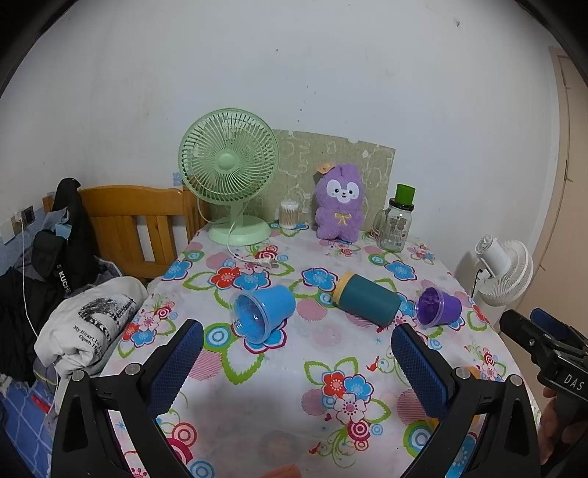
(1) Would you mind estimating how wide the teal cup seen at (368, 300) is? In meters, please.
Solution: The real width of the teal cup seen at (368, 300) is roughly 0.064 m.
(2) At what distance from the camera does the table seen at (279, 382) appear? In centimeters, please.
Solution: The camera is separated from the table seen at (279, 382) by 25.3 cm.
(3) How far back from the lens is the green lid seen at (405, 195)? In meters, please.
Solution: The green lid seen at (405, 195) lies at roughly 0.531 m from the camera.
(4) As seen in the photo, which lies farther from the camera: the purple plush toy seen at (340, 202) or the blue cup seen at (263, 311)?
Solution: Between the purple plush toy seen at (340, 202) and the blue cup seen at (263, 311), the more distant from the lens is the purple plush toy.
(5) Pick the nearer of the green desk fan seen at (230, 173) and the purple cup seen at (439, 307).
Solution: Looking at the green desk fan seen at (230, 173) and the purple cup seen at (439, 307), what sits nearer the lens is the purple cup.
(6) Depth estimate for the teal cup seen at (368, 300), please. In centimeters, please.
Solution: The camera is separated from the teal cup seen at (368, 300) by 34.5 cm.
